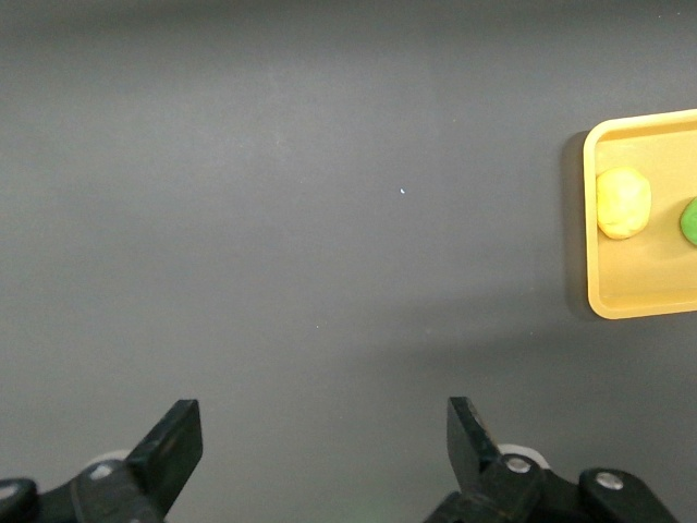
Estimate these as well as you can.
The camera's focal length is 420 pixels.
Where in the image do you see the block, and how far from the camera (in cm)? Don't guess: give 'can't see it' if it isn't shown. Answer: can't see it
tray visible? Write 1 for yes and 0 for no. Answer: 1
